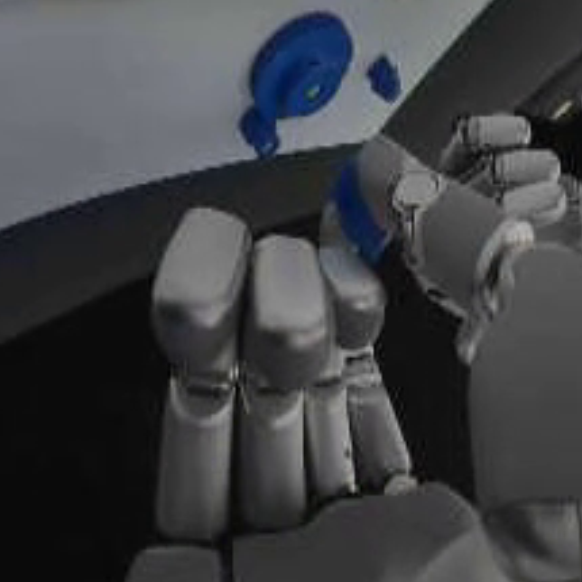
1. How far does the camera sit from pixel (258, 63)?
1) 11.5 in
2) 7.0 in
2)
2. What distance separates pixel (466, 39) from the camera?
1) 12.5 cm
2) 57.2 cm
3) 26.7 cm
3)
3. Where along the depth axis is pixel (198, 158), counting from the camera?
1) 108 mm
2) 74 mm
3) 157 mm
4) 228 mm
4)
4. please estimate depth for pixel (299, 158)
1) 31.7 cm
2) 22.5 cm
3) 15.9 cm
1)
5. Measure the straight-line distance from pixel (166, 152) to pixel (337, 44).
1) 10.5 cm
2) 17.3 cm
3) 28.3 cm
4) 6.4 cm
1)
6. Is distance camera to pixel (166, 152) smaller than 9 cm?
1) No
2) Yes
1)
